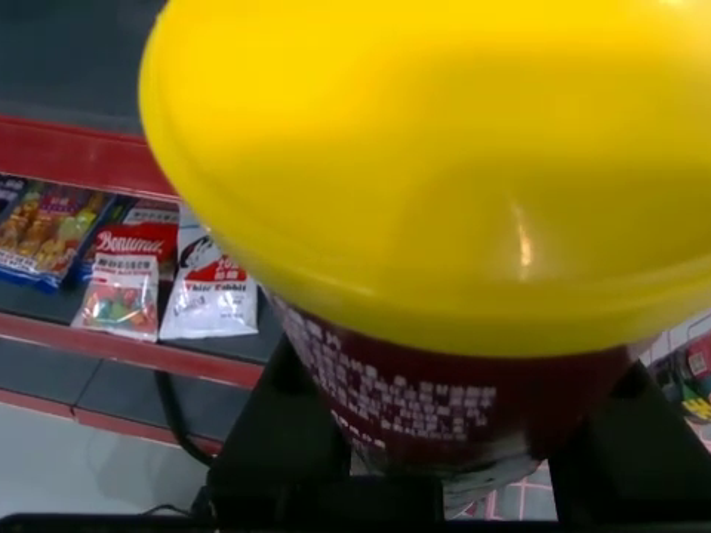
direct distance the surface at <705, 364>–the surface at <42, 399> (cm) = 123.5
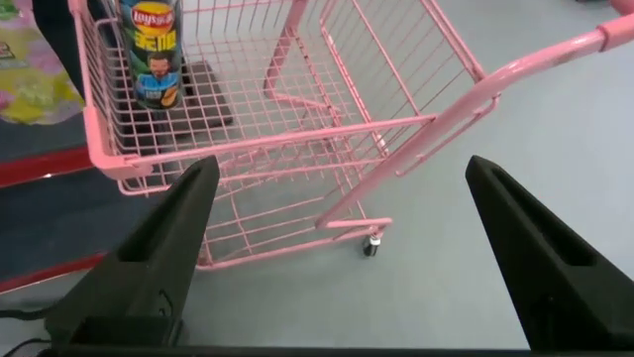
direct distance the surface at <476, 303>–the surface at <106, 118> (cm) = 115.8
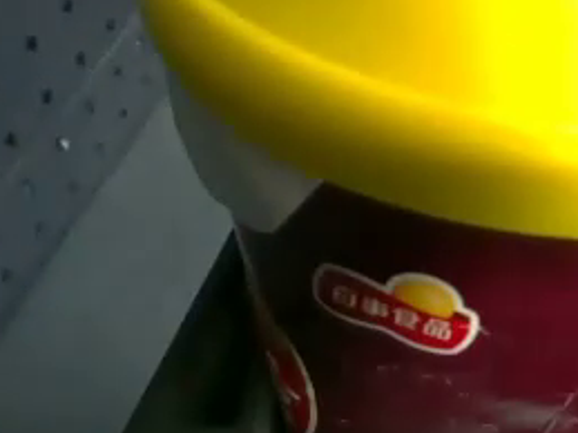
direct distance the surface at <126, 393>–the surface at <56, 210> (cm) = 9.2
